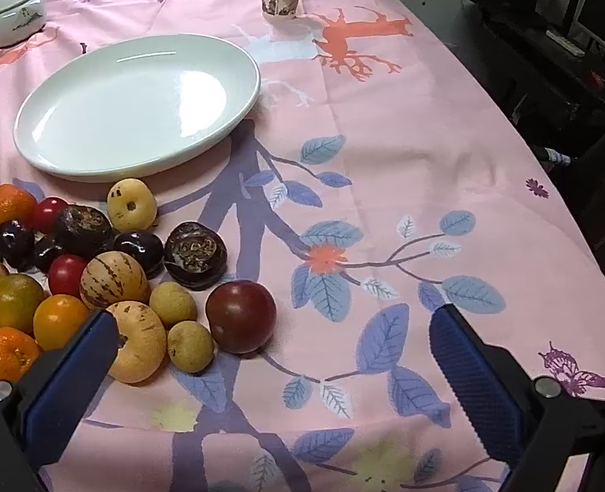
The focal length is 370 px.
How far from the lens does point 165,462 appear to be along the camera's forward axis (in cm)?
14.6

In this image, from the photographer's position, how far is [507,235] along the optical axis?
264mm

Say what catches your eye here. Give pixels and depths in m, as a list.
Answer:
- dark red plum (240, 316): 0.191 m
- plate (51, 140): 0.295 m

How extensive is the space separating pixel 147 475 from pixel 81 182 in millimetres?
242

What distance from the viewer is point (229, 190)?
0.287 meters

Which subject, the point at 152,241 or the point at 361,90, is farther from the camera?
the point at 361,90

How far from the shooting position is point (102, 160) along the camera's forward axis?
0.288m

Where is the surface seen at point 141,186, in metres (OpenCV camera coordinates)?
(-0.111, -0.039, 0.239)

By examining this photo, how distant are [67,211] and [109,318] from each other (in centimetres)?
16.2

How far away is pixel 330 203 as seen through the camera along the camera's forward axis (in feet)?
0.931

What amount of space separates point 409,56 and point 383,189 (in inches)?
9.78

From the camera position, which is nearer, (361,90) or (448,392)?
(448,392)

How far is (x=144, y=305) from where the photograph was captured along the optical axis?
7.50 inches

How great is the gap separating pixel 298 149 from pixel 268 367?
0.186 metres

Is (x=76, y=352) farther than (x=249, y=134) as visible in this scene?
No

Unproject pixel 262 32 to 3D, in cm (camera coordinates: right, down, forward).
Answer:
(-5.3, -29.5, 45.7)

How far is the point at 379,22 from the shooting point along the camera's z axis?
0.480 meters

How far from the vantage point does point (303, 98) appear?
0.364m
